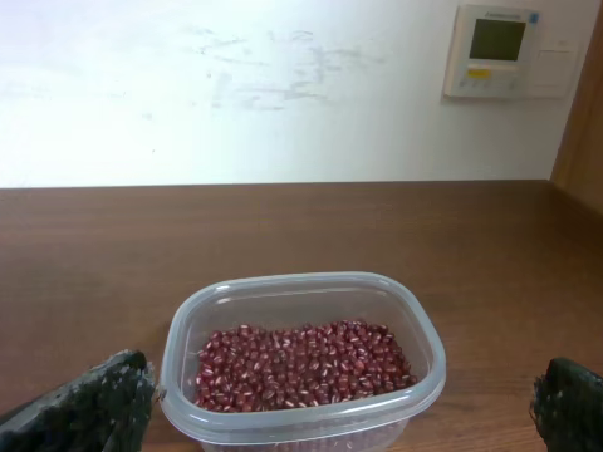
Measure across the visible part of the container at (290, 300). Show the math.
Real size: about 16.0 cm
Opposite edges: (163, 362), (445, 362)
Apparent size = 445 - 163 = 282 px
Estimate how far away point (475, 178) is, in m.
0.716
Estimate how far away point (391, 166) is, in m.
0.663
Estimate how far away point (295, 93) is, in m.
0.573
